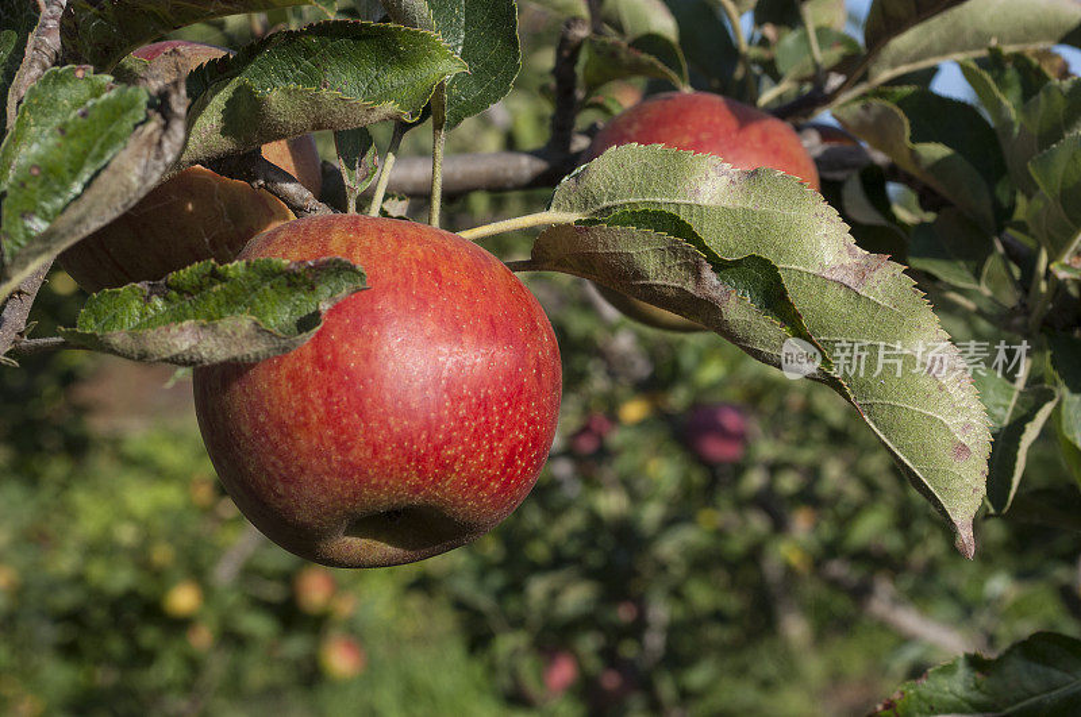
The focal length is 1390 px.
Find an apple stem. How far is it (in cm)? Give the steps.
Position in the image: (438, 150)
Edge pixels: (435, 227), (441, 83)
Span in pixels = sqrt((441 - 435)^2 + (227 - 83)^2) = 144 px
True span: about 3.2 cm
Depth = focal length * true span / span in pixels = 1390 * 3.2 / 144 = 30.9 cm
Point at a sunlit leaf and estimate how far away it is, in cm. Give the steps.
Position in the image: (810, 282)
Edge pixels: (587, 165), (988, 440)
Span in pixels = sqrt((988 - 587)^2 + (440 - 165)^2) = 486 px
True span: about 10.1 cm
Depth = focal length * true span / span in pixels = 1390 * 10.1 / 486 = 28.9 cm
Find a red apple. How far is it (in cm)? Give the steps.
Position in the image: (389, 401)
Edge pixels: (262, 528), (514, 277)
Span in pixels = sqrt((514 - 262)^2 + (528 - 277)^2) = 356 px
True span: about 7.2 cm
Depth = focal length * true span / span in pixels = 1390 * 7.2 / 356 = 28.1 cm
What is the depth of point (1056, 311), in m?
0.410
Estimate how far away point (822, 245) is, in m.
0.286
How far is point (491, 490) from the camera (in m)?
0.294
